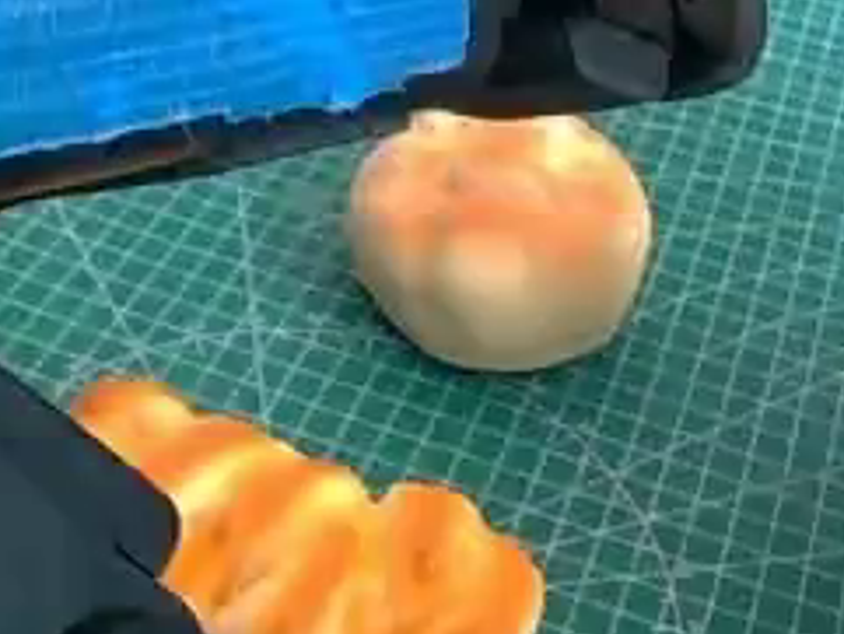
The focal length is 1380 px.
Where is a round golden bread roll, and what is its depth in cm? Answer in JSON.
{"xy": [502, 236], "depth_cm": 33.3}
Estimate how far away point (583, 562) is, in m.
0.32
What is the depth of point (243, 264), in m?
0.37
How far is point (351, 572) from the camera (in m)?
0.26
